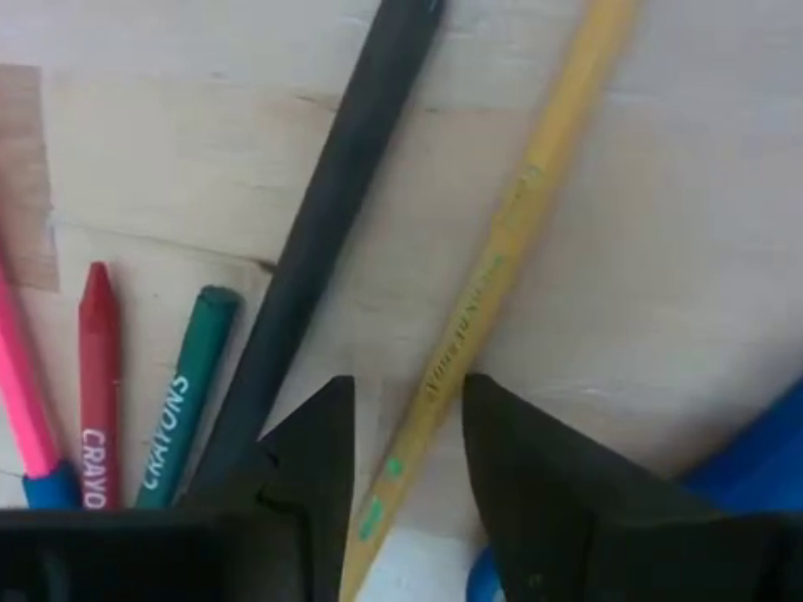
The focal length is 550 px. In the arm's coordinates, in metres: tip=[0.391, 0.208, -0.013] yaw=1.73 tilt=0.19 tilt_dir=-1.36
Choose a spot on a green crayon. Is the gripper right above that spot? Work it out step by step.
Green crayon: pixel (178, 433)
Going straight down, the gripper lands at: (412, 392)
Offset right in the picture ≈ -0.049 m
Offset up in the picture ≈ -0.011 m
Picture right, in the arm's axes = (cos(yaw), sin(yaw)) = (cos(1.73), sin(1.73)) = (-0.159, 0.987)
Picture up, in the arm's axes = (-sin(yaw), cos(yaw)) = (-0.987, -0.159)
Move = offset right × picture right + offset up × picture up = -0.049 × (-0.159, 0.987) + (-0.011) × (-0.987, -0.159) = (0.019, -0.047) m
New position = tip + move = (0.391, 0.208) + (0.019, -0.047) = (0.410, 0.161) m
Length of the move = √(0.019² + (-0.047)²) = 0.051 m
Lined up (within 0.02 m)? 0.051 ≥ 0.02, so no
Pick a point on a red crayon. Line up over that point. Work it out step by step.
Red crayon: pixel (99, 402)
Going straight down, the gripper lands at: (412, 392)
Offset right in the picture ≈ -0.069 m
Offset up in the picture ≈ -0.007 m
Picture right, in the arm's axes = (cos(yaw), sin(yaw)) = (cos(1.73), sin(1.73)) = (-0.159, 0.987)
Picture up, in the arm's axes = (-sin(yaw), cos(yaw)) = (-0.987, -0.159)
Move = offset right × picture right + offset up × picture up = -0.069 × (-0.159, 0.987) + (-0.007) × (-0.987, -0.159) = (0.018, -0.067) m
New position = tip + move = (0.391, 0.208) + (0.018, -0.067) = (0.409, 0.141) m
Length of the move = √(0.018² + (-0.067)²) = 0.069 m
Lined up before the move (within 0.02 m)? 0.069 ≥ 0.02, so no
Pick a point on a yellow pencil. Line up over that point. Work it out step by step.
Yellow pencil: pixel (492, 291)
Going straight down, the gripper lands at: (412, 392)
Offset right in the picture ≈ 0.014 m
Offset up in the picture ≈ 0.023 m
Picture right, in the arm's axes = (cos(yaw), sin(yaw)) = (cos(1.73), sin(1.73)) = (-0.159, 0.987)
Picture up, in the arm's axes = (-sin(yaw), cos(yaw)) = (-0.987, -0.159)
Move = offset right × picture right + offset up × picture up = 0.014 × (-0.159, 0.987) + 0.023 × (-0.987, -0.159) = (-0.025, 0.010) m
New position = tip + move = (0.391, 0.208) + (-0.025, 0.010) = (0.366, 0.218) m
Length of the move = √((-0.025)² + 0.010²) = 0.027 m
Lined up before the move (within 0.02 m)? 0.027 ≥ 0.02, so no
